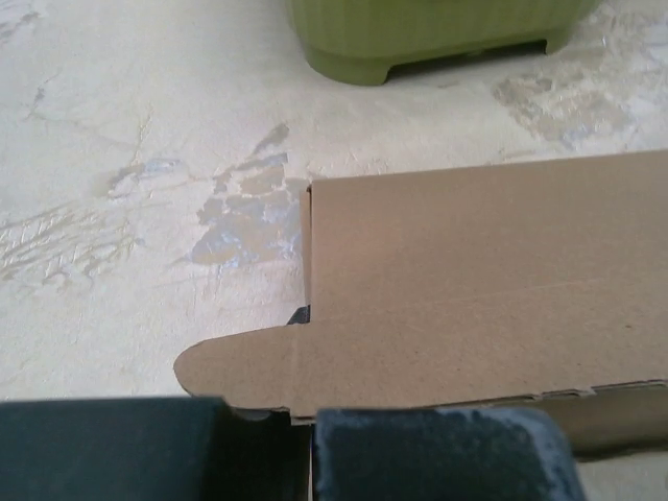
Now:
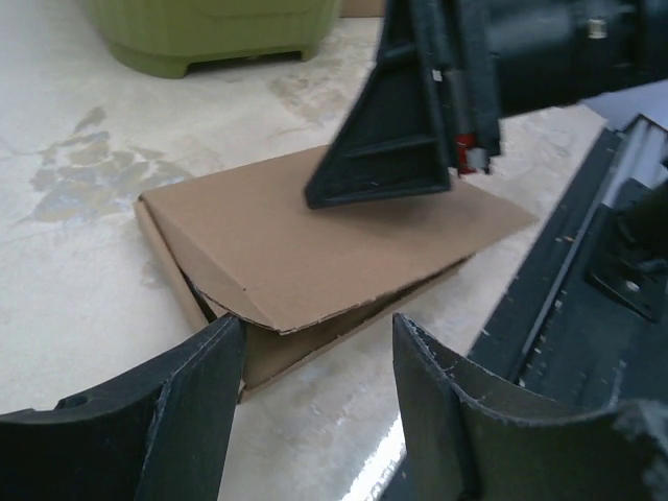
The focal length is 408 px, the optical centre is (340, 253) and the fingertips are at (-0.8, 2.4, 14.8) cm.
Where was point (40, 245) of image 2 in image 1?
[188, 294]
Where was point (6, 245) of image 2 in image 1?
[157, 290]
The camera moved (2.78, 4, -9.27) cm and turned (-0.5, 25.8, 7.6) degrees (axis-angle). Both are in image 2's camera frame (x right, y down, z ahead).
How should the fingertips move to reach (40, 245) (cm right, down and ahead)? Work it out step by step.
Match in image 1: (188, 294)
Lens distortion: small
Corrected for the turn = (188, 294) rotated by (0.5, -25.8, -7.6) degrees = (-74, 346)
Shift in x = -74 - 40 = -114 px
Pixels from centre = -74 - 340 = -414 px
Depth = (focal length * move right - pixels from centre * move ahead) / shift = (408 * 2.78 - (-414) * (-9.27)) / (-114) = (1134.24 - 3837.78) / (-114) = -2703.54 / (-114) = 23.7 cm
Right of the camera ≈ -17.7 cm
Down from the camera ≈ -0.5 cm
Offset = (right, down, depth) - fingertips = (-17.7, -0.5, 23.7) - (-0.8, 2.4, 14.8) = (-16.9, -2.9, 8.9) cm
Between the fingers? no
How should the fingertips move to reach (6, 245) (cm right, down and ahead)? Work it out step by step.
Match in image 1: (157, 290)
Lens distortion: small
Corrected for the turn = (157, 290) rotated by (0.5, -25.8, -7.6) degrees = (-133, 350)
Shift in x = -133 - 6 = -139 px
Pixels from centre = -133 - 340 = -473 px
Depth = (focal length * move right - pixels from centre * move ahead) / shift = (408 * 2.78 - (-473) * (-9.27)) / (-139) = (1134.24 - 4384.71) / (-139) = -3250.47 / (-139) = 23.4 cm
Right of the camera ≈ -19.4 cm
Down from the camera ≈ -0.5 cm
Offset = (right, down, depth) - fingertips = (-19.4, -0.5, 23.4) - (-0.8, 2.4, 14.8) = (-18.6, -2.9, 8.6) cm
Between the fingers? no
